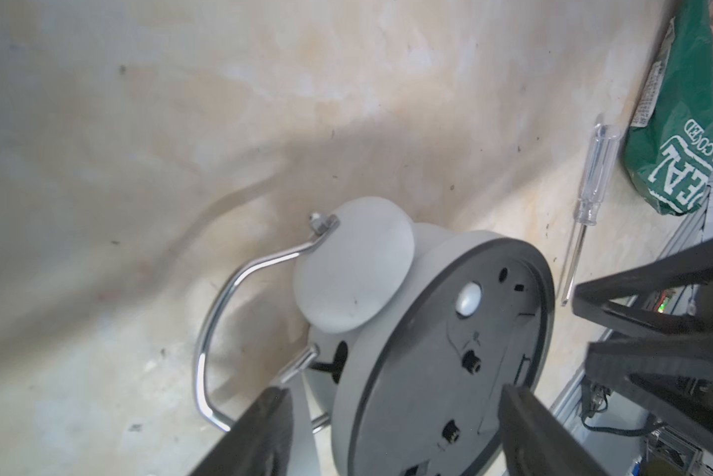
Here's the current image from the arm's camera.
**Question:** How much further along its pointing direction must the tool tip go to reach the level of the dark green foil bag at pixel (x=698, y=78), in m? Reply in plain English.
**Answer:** The axial distance from the jaws to the dark green foil bag at pixel (x=698, y=78) is 0.232 m.

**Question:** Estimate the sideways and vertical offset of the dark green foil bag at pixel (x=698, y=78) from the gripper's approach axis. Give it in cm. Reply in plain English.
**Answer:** In the tool frame, pointing the fingers straight at the dark green foil bag at pixel (x=698, y=78) calls for a shift of 26.2 cm to the right and 5.2 cm up.

